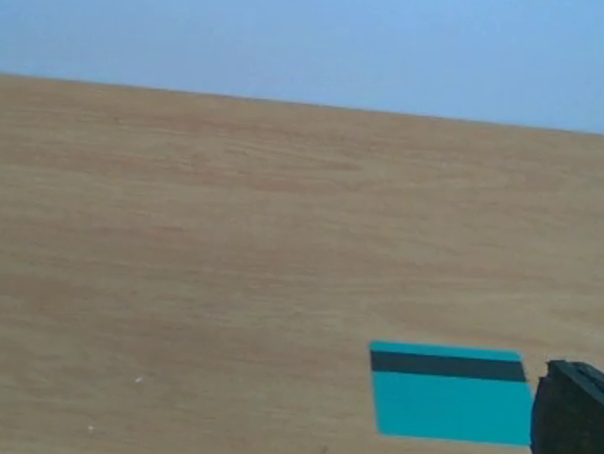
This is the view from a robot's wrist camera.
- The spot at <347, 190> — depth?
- Depth: 45.7 centimeters.
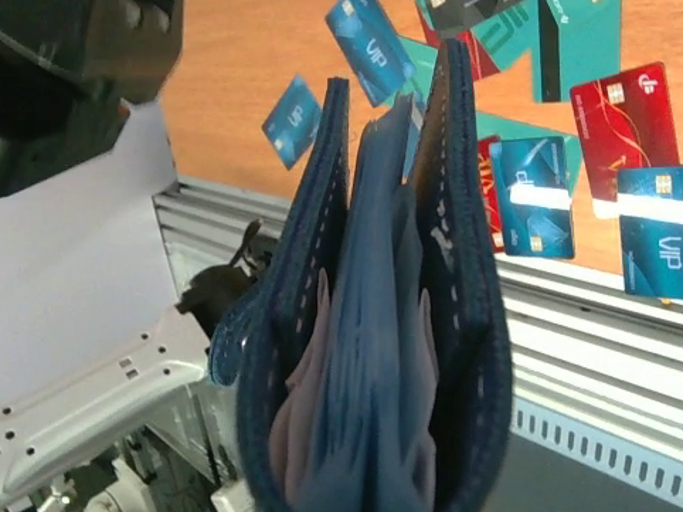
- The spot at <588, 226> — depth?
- Depth: 36.5 centimeters.
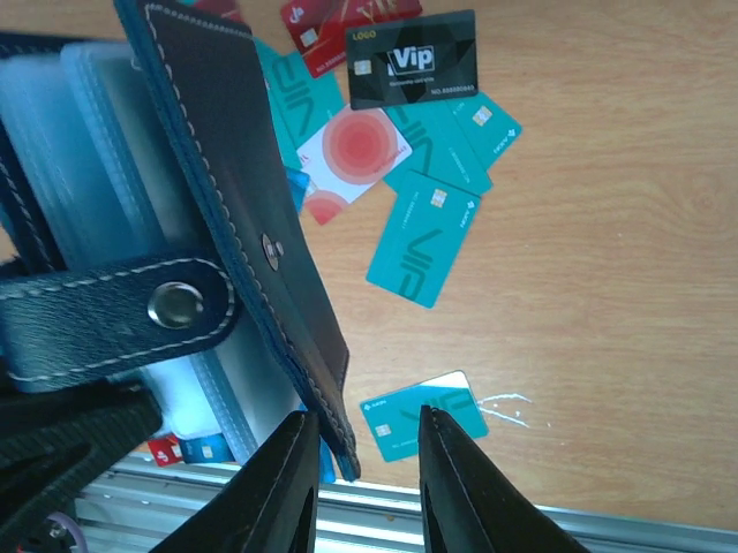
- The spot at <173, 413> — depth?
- Depth: 10.9 centimeters.
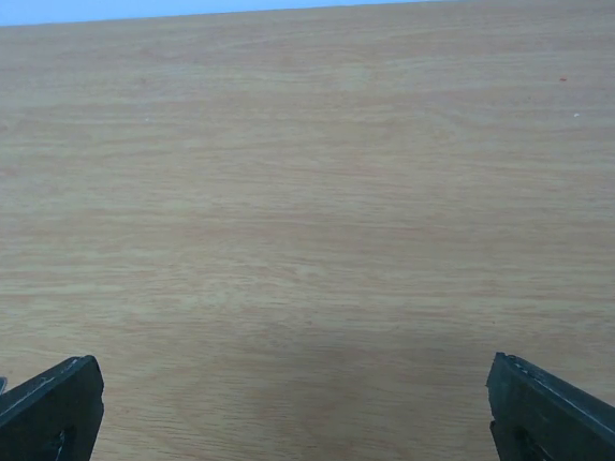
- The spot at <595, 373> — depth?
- Depth: 15.8 centimeters.
